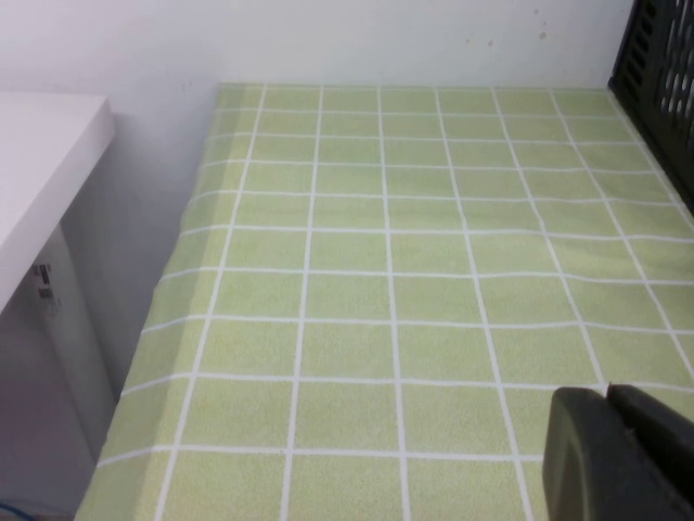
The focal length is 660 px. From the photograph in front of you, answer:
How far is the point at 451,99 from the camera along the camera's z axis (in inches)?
22.20

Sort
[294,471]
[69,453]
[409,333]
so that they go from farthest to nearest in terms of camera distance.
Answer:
[69,453] → [409,333] → [294,471]

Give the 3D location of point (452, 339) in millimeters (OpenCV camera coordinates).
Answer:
(54, 37, 340)

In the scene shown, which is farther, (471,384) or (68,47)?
(68,47)

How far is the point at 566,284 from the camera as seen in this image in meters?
0.38

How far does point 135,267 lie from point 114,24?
265 millimetres

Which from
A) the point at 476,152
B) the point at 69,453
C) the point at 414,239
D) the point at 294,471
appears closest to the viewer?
the point at 294,471

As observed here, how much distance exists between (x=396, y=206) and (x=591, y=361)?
6.38 inches

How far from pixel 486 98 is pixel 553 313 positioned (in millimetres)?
269

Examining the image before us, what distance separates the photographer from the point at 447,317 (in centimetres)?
35.3

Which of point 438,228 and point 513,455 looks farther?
point 438,228

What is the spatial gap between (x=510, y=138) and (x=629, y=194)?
10.1 cm

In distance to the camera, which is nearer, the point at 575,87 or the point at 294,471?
the point at 294,471

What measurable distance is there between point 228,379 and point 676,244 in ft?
0.94

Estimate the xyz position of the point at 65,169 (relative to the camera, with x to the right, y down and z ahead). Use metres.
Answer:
(-0.211, -0.073, 0.496)

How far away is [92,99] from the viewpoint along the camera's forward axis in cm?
57.0

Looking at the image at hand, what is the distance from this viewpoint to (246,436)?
288 mm

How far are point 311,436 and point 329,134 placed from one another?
0.927 ft

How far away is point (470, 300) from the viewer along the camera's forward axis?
36.5cm

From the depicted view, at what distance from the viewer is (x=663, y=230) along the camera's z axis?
42.4 cm

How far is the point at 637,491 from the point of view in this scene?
0.251ft

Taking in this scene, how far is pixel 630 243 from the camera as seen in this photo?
1.349 ft

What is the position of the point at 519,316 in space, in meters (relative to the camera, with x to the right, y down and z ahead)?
(0.092, 0.026, 0.356)
